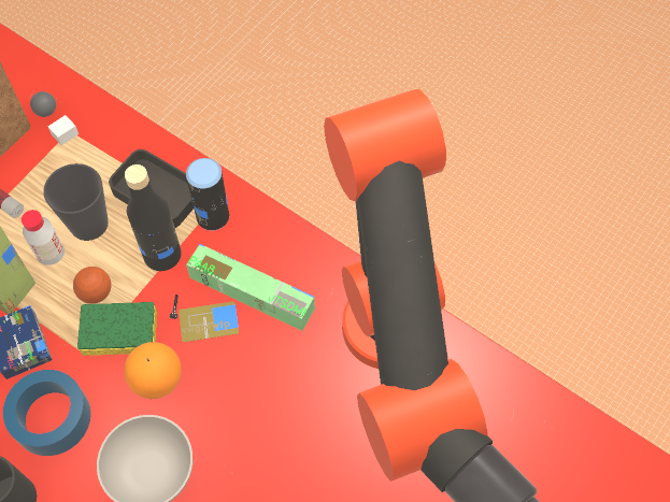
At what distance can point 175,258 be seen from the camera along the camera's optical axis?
1.414 m

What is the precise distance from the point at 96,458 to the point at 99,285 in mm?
252

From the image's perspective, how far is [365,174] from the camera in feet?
3.337

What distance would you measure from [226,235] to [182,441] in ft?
1.131

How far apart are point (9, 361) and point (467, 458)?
71.3 cm

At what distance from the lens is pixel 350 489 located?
126.7 cm

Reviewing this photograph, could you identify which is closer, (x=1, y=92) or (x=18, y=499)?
(x=18, y=499)

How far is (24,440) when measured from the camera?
49.00 inches

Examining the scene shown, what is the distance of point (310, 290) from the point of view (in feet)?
4.627

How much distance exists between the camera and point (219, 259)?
1.382 meters

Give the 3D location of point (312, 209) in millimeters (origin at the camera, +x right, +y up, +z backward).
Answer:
(-56, 104, -2279)

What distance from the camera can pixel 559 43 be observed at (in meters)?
2.534

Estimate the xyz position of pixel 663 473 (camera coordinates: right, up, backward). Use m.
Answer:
(0.452, -0.307, -1.285)

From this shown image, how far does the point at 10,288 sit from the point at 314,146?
1151mm

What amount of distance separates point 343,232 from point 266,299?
912 mm

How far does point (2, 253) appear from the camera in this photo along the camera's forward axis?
1.288 m

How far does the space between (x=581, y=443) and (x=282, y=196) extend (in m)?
1.174

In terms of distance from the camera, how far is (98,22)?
2.559m

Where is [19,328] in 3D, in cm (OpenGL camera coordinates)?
(-46.5, -11.4, -134.3)
